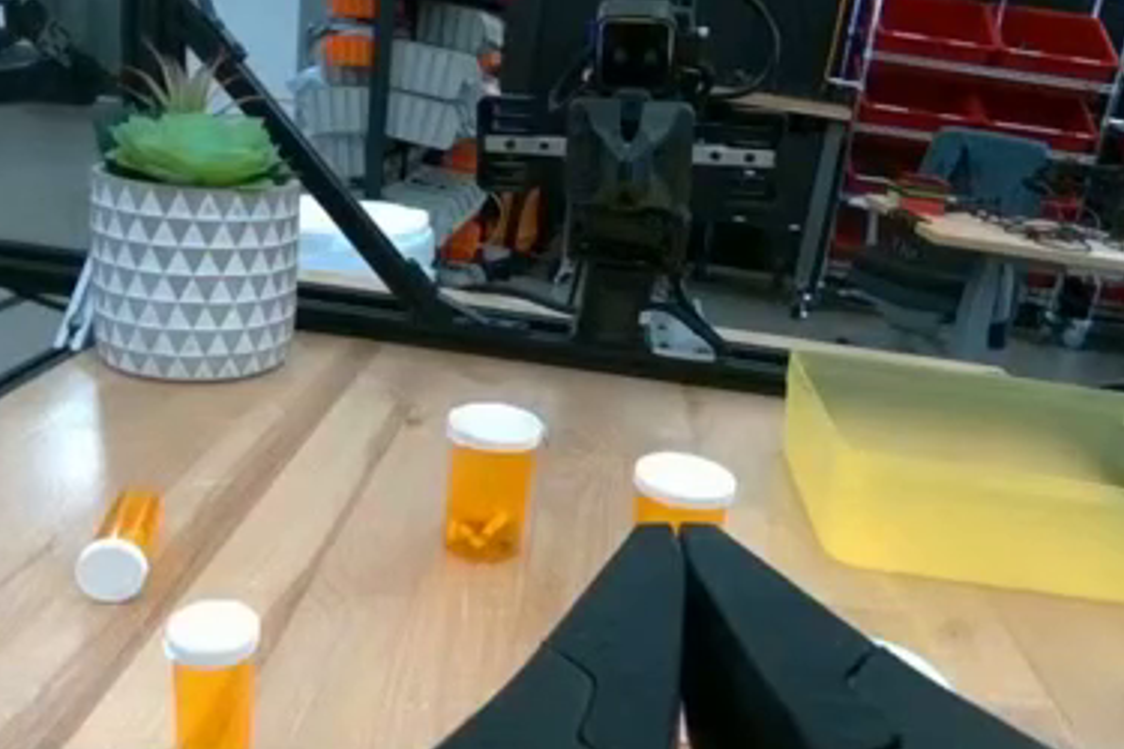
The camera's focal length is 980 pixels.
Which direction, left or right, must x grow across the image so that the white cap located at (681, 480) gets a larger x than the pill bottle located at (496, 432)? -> right
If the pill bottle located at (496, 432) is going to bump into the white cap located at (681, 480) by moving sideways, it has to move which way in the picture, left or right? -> right
